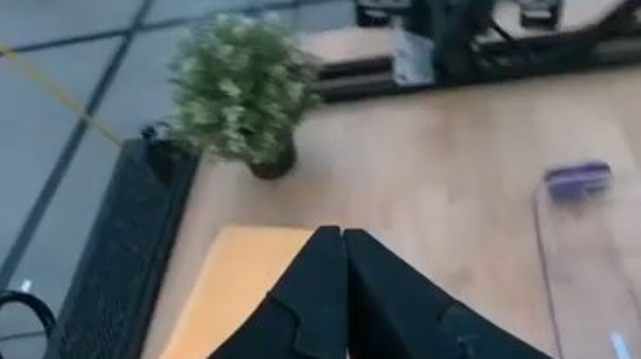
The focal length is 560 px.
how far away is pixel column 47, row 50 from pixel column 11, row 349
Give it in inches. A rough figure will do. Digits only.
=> 68
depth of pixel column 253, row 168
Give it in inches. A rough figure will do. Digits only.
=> 28
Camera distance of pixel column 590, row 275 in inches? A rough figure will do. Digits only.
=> 22
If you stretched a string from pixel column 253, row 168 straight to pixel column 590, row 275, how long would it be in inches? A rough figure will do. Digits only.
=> 16
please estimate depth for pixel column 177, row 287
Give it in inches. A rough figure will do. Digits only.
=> 25
